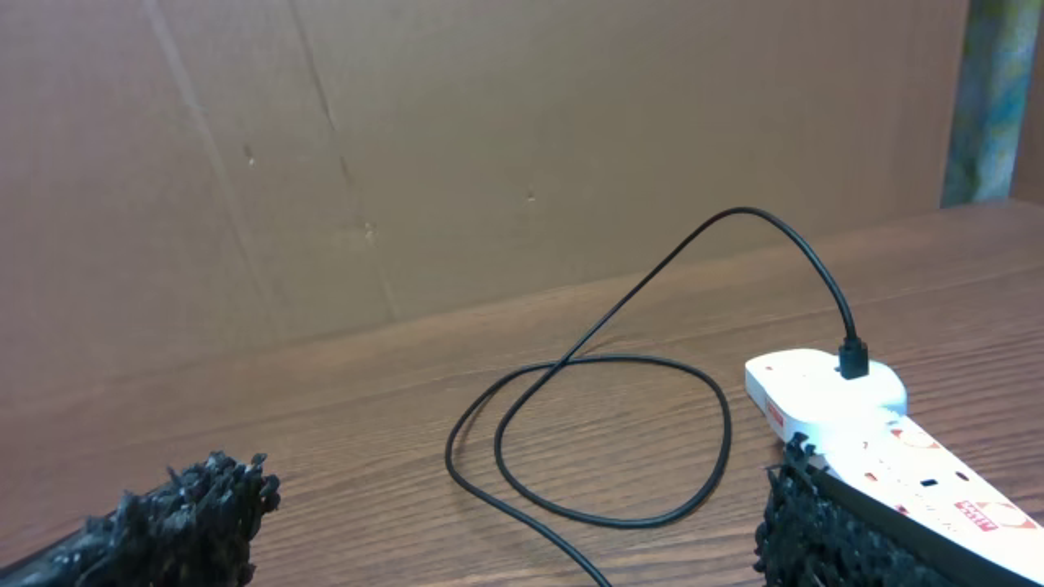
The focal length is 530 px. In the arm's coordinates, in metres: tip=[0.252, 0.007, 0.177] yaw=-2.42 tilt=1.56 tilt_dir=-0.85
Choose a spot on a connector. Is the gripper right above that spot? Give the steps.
Connector: pixel (853, 356)
Going straight down, the gripper lands: below the image
Offset right in the image ≈ 0.165 m
Offset up in the image ≈ 0.180 m
Image right, in the arm's axes = (cos(yaw), sin(yaw)) = (cos(-2.42), sin(-2.42)) = (-0.751, -0.661)
Image up, in the arm's axes = (-sin(yaw), cos(yaw)) = (0.661, -0.751)
Move = offset right · image right + offset up · image up = 0.165 · (-0.751, -0.661) + 0.180 · (0.661, -0.751) = (-0.005, -0.244) m
Goal = tip + move = (0.252, 0.007) + (-0.005, -0.244) = (0.247, -0.237) m
Length of the move = √((-0.005)² + (-0.244)²) = 0.244 m
Lined up (within 0.02 m)? 0.244 ≥ 0.02, so no
